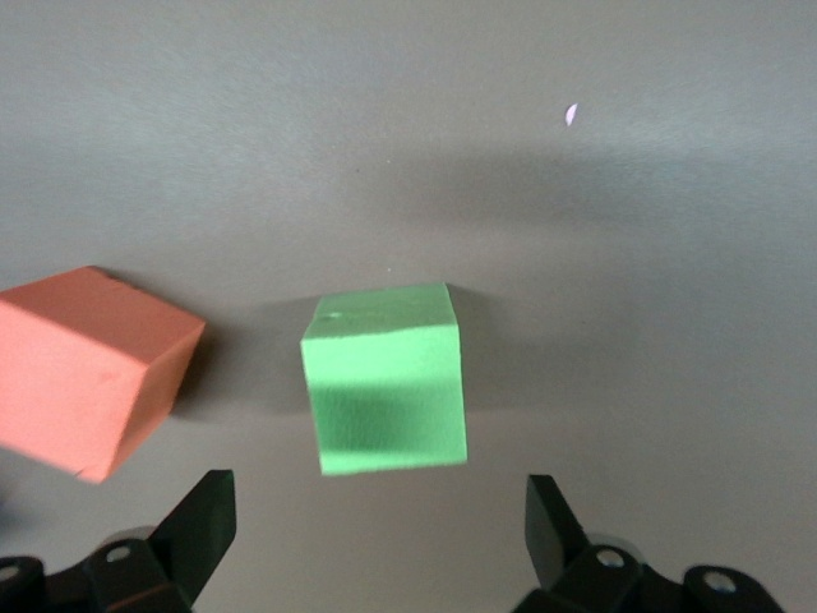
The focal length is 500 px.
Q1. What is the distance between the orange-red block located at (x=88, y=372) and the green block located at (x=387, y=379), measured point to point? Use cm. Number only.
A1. 11.5

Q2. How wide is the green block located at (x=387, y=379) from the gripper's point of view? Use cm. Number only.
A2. 6.0

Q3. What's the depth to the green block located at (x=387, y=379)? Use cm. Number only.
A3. 19.4

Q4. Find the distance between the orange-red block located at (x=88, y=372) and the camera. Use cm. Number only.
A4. 18.9

